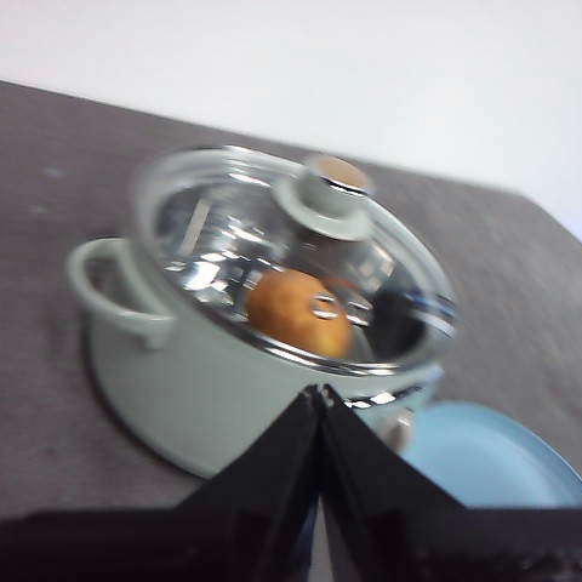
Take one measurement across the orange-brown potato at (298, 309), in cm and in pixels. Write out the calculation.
Real size ≈ 8.4 cm
Edges: (250, 290), (352, 331)
Apparent size = √((352 - 250)² + (331 - 290)²) = 110 px
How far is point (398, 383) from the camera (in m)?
0.315
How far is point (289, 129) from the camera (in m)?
0.883
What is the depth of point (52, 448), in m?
0.345
